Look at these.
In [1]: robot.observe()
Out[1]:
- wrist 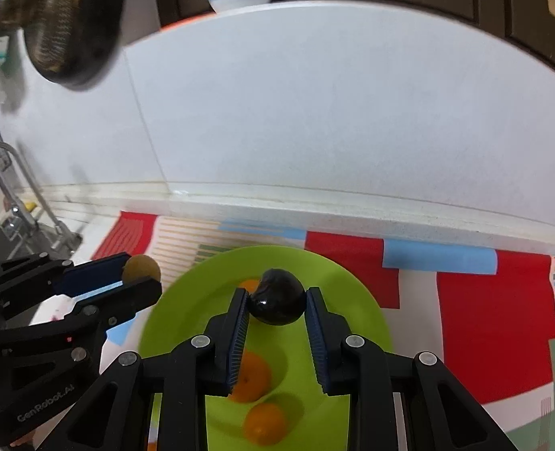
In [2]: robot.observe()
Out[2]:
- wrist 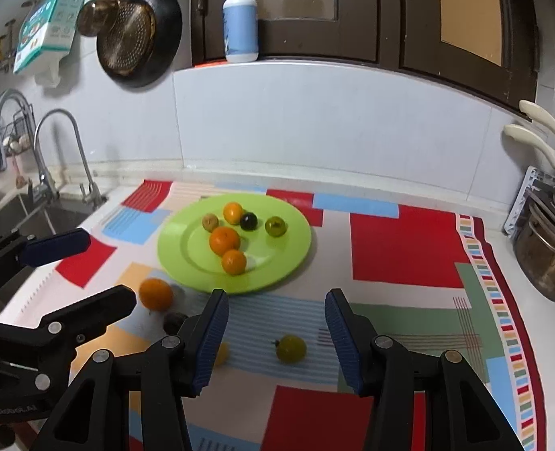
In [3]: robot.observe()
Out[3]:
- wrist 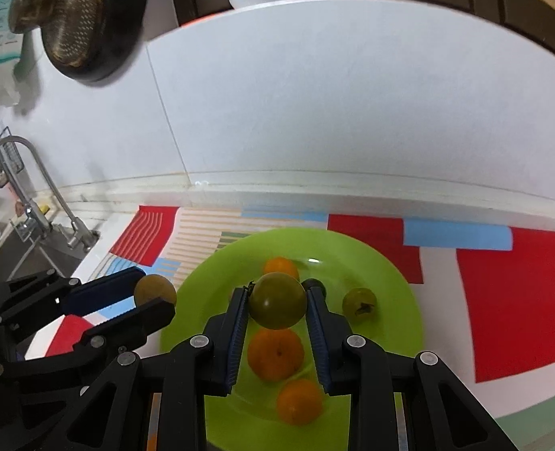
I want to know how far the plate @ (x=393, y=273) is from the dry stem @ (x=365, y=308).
1.9 in
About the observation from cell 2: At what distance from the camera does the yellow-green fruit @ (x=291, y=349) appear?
7.9 in
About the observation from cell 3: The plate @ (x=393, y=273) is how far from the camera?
7.9 in
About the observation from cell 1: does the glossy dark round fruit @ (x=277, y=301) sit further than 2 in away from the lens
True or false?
True
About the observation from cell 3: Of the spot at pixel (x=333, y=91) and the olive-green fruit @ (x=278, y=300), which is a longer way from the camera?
The spot at pixel (x=333, y=91)
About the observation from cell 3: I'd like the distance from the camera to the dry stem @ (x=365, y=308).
6.9 in
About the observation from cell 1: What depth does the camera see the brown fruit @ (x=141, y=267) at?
5.3 in
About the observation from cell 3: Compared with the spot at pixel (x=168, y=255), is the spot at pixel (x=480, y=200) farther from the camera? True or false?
False
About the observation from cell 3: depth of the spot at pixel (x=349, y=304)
7.1 in
